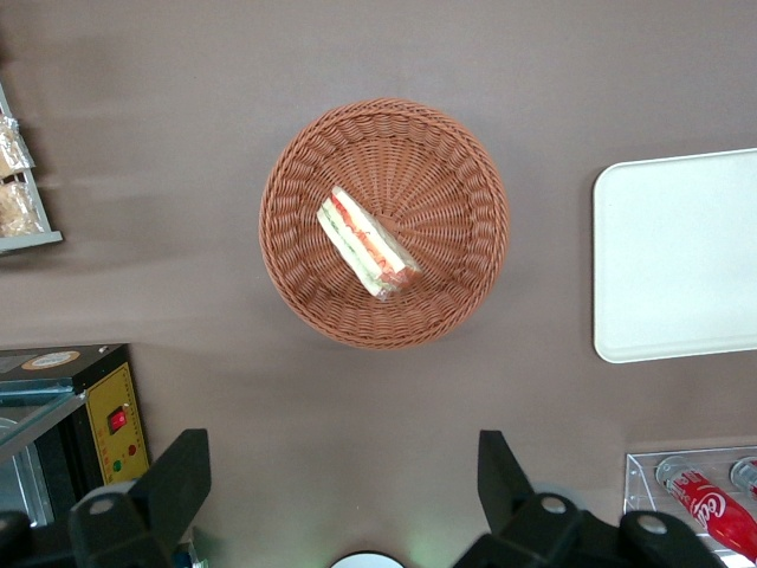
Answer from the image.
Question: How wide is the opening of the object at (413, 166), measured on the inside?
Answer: 27.6 centimeters

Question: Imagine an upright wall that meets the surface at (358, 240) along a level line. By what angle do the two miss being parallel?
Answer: 49°

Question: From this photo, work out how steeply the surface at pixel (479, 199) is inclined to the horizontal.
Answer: 57°

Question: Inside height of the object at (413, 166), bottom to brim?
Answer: 4.6 centimeters

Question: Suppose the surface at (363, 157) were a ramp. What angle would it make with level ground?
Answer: 3°

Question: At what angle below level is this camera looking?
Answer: 78°

